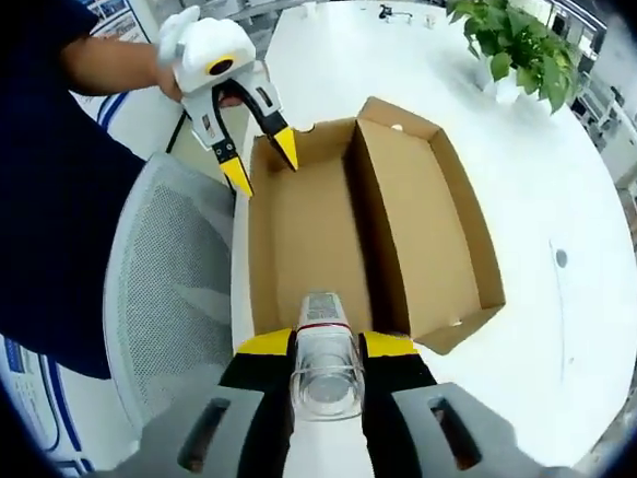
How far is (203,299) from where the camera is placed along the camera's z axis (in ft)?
1.024

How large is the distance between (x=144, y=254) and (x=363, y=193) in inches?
12.82

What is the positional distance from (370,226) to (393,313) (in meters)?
0.124

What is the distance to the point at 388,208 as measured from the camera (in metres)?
0.242

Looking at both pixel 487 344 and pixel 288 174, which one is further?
pixel 288 174

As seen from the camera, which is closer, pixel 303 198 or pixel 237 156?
pixel 237 156

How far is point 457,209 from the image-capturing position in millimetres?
300

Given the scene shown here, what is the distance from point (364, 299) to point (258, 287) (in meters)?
0.138

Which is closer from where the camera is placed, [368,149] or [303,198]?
[368,149]

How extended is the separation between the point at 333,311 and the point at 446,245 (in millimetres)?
205

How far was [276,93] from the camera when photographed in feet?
0.670

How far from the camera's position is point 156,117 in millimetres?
1319

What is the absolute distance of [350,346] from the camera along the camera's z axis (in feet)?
0.304

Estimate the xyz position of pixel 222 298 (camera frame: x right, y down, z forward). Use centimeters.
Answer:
(-15.3, 9.5, 33.6)

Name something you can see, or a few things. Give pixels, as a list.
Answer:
- clear bottle (326, 361)

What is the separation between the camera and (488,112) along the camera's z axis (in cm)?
38.1

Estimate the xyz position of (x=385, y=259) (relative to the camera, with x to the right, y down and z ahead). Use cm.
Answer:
(7.8, 2.5, 26.2)

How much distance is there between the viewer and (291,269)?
0.321 m
